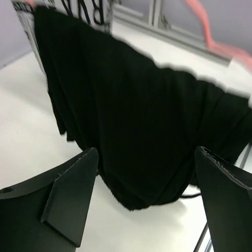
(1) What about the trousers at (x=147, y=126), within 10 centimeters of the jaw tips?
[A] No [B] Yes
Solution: B
